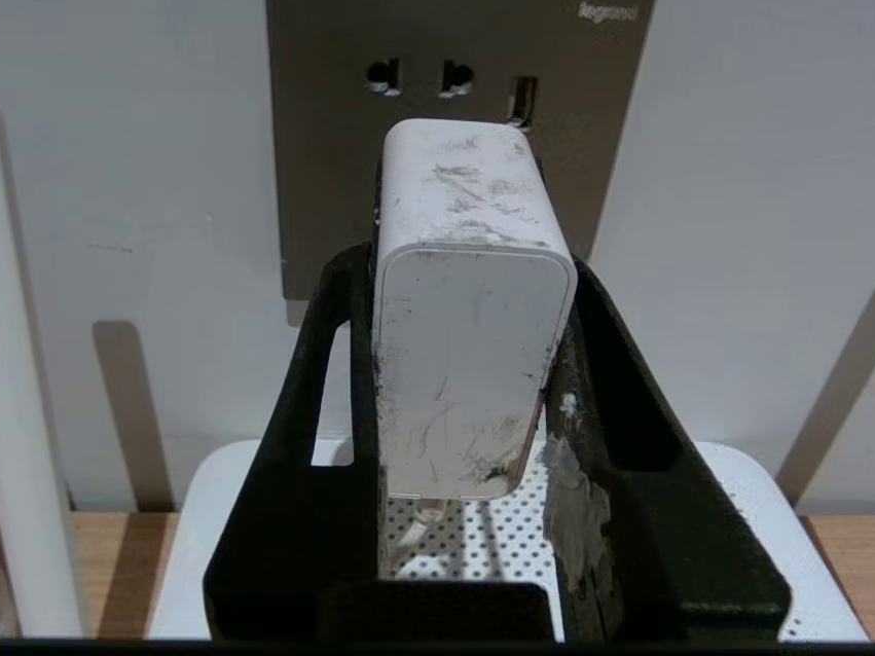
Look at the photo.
- Vertically in the frame, which direction is the wall socket at [506, 47] from the white adapter at [474, 263]: down or up?
= up
- Is the white adapter at [474, 263] too wide to go between the gripper's fingers at their full opening of 1.5 cm? Answer yes or no.
= yes
- Camera-relative depth: does the white adapter at [474, 263] move closer or farther to get to the wall socket at [506, 47]?
= farther
